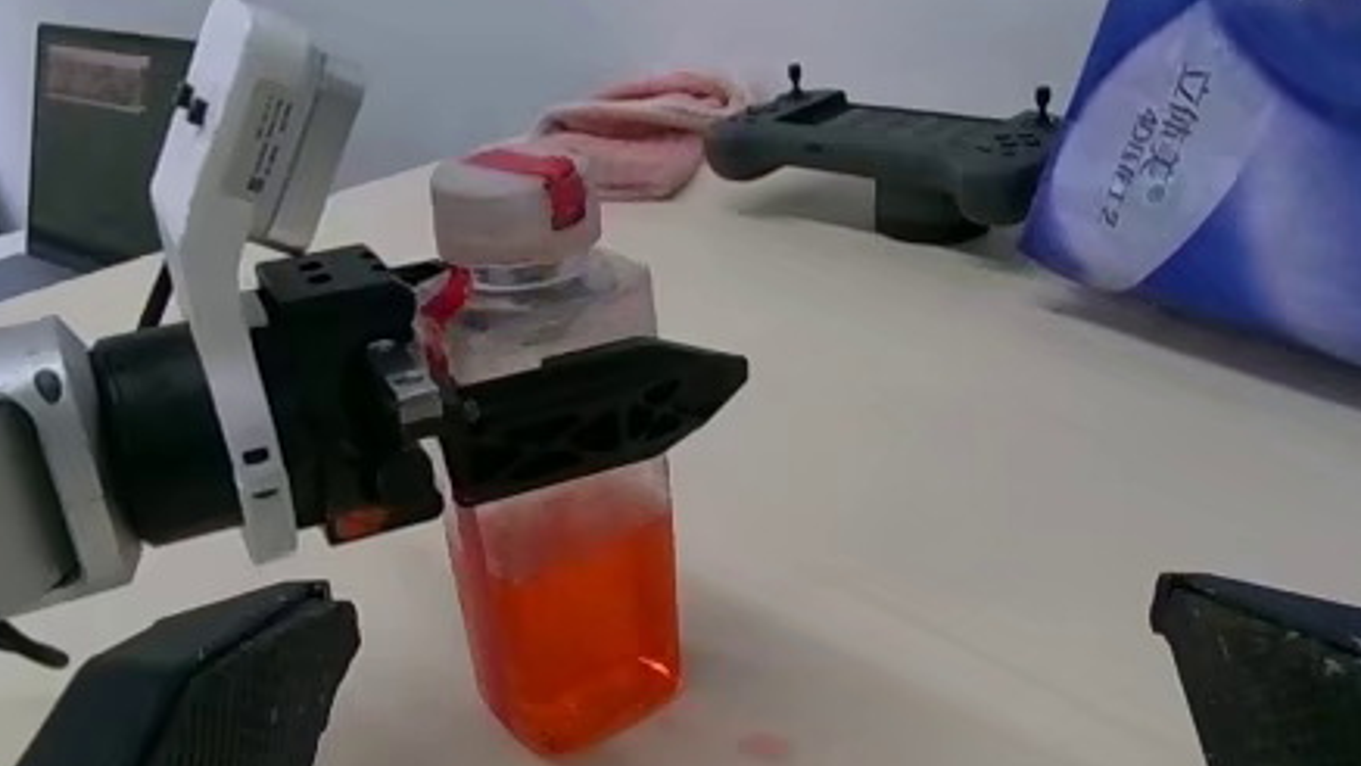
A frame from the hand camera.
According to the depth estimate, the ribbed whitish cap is 27.2 cm from the camera.
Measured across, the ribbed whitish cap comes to 3.7 cm.
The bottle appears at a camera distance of 31.4 cm.
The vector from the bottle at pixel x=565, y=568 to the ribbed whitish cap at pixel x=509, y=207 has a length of 9.3 cm.
